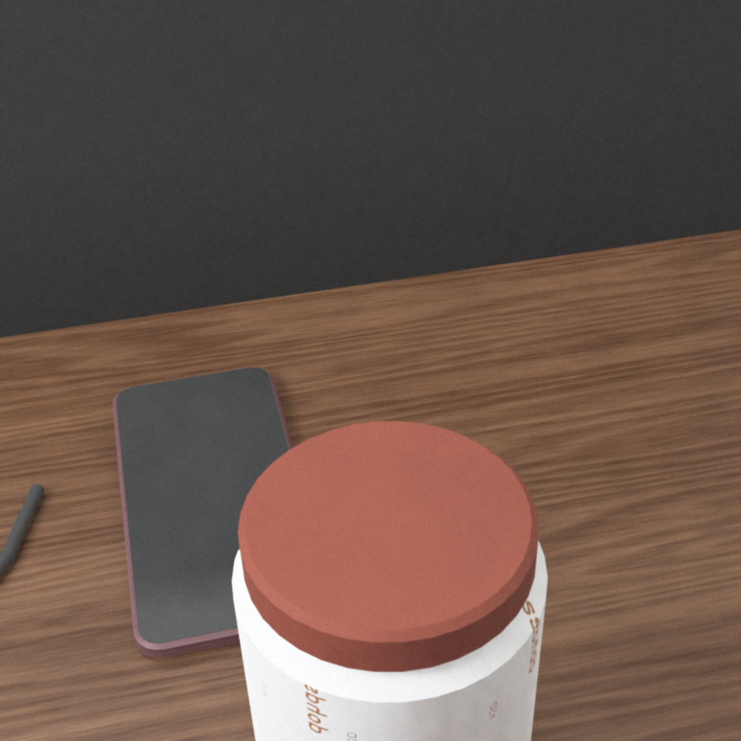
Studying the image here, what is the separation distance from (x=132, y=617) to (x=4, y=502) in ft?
0.32

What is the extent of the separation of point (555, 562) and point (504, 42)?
0.46 metres

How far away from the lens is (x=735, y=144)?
902 mm

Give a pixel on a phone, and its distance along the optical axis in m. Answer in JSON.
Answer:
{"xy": [190, 499], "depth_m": 0.487}

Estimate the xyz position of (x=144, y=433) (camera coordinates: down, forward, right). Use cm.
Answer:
(2.9, 52.0, -10.3)

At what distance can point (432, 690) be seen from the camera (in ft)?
0.88

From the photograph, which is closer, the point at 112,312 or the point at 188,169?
the point at 188,169

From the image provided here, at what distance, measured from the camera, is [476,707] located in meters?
0.28

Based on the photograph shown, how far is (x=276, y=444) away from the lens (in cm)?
51.2

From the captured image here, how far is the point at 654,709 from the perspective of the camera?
0.41 m

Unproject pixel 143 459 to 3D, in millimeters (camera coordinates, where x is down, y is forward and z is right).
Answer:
(39, 507, -101)

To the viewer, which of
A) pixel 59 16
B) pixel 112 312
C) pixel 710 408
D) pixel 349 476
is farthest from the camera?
pixel 112 312

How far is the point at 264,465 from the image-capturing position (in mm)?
502

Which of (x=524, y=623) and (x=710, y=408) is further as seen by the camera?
(x=710, y=408)

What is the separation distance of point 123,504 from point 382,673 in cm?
24.5

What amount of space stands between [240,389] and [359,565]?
0.28 meters

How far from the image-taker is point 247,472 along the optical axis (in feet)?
1.64

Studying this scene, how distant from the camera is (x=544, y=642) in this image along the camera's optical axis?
1.422ft
